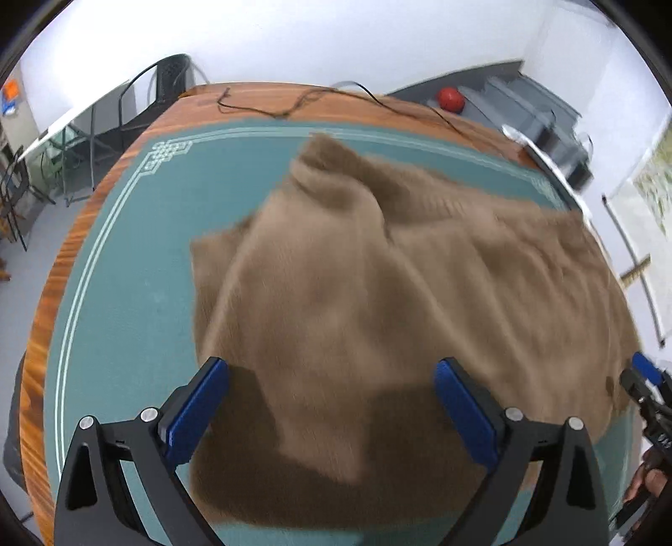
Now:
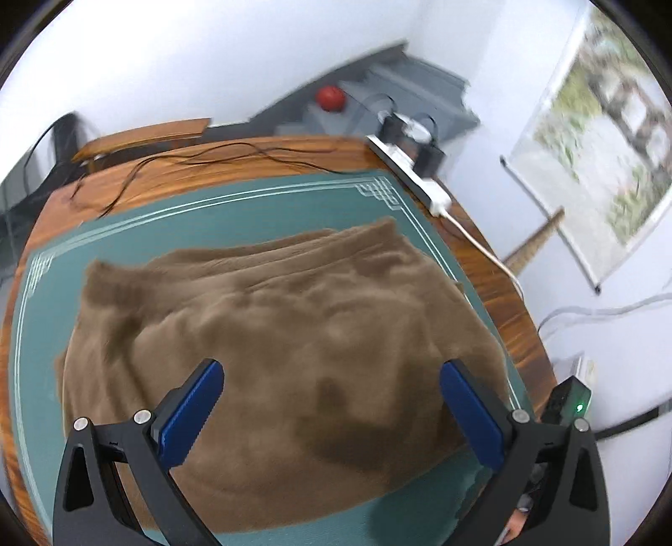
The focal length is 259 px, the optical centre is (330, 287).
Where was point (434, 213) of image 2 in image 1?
[582, 224]
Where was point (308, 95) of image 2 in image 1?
[429, 91]
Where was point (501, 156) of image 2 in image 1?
[603, 194]
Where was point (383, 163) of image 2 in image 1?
[539, 168]
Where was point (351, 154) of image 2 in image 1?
[515, 151]
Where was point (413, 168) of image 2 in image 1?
[567, 180]
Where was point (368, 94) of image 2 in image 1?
[487, 104]
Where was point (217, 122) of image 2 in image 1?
hidden
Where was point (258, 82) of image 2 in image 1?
[383, 67]
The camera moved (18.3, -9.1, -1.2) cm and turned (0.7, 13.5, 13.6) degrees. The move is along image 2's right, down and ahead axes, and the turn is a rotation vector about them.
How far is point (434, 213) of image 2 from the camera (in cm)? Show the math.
Match in image 1: (582, 224)
Lens distortion: too large to triangulate
Depth ≈ 43.4 cm
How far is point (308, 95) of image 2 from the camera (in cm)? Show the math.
Match in image 1: (429, 91)
Lens distortion: too large to triangulate
Depth ≈ 146.0 cm
